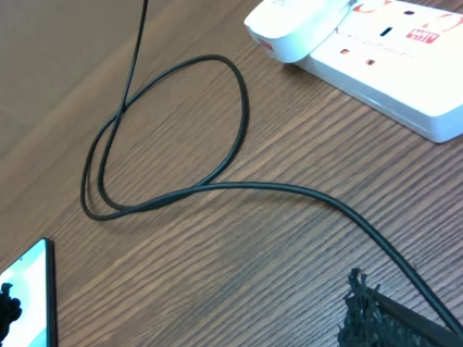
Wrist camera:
- the phone near 28,344 ahead of fingertips along the tool axis: 0.124 m
- sideways alignment to the phone near 28,344: left 0.120 m
